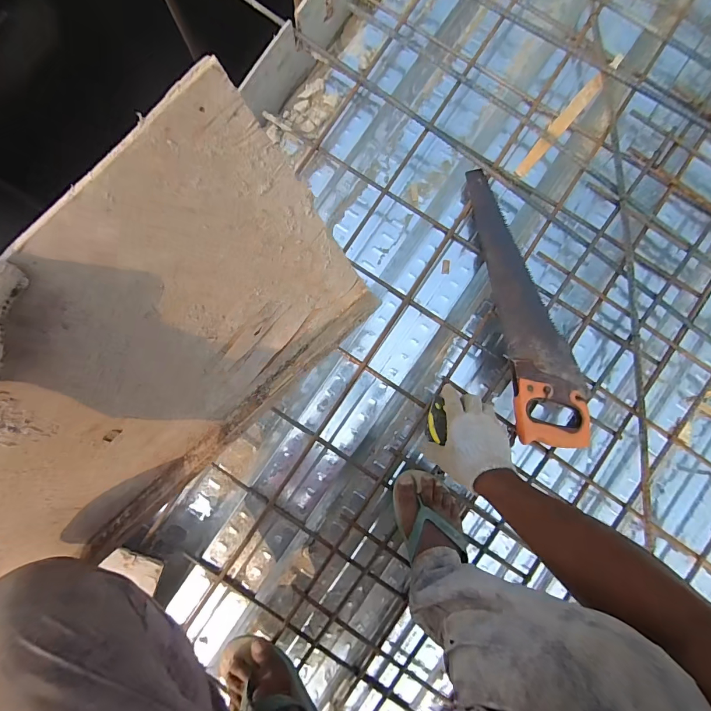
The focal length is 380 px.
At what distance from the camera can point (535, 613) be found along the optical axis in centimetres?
28.2

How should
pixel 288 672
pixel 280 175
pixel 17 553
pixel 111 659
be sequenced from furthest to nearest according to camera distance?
pixel 288 672 → pixel 17 553 → pixel 111 659 → pixel 280 175

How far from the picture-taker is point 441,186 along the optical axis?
30.24 inches

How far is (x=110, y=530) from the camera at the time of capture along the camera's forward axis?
0.492 m

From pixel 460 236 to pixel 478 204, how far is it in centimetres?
6.4

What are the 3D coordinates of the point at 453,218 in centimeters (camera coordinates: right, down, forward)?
(18.5, -25.8, 70.8)

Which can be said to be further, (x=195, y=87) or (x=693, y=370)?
(x=693, y=370)

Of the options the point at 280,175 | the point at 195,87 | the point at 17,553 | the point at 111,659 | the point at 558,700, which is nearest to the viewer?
the point at 558,700

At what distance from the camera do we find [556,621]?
0.847ft

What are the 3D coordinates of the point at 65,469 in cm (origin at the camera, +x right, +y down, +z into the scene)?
(-31.5, 12.4, 40.7)

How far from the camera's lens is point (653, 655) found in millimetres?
215

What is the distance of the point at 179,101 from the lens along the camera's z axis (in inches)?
9.96

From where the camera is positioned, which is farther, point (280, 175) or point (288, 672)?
point (288, 672)

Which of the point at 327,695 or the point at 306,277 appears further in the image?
the point at 327,695

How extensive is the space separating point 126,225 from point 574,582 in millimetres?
506

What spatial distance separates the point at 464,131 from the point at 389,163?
6.86 inches

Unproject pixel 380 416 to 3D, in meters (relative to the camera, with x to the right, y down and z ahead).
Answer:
(0.048, 0.116, 0.712)

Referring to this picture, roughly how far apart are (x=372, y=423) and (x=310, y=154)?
524 mm

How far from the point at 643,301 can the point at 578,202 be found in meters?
0.249

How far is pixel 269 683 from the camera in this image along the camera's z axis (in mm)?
589

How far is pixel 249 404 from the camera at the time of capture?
487 millimetres

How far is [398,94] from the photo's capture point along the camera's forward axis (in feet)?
2.515

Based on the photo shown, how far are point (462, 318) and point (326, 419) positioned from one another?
0.330m
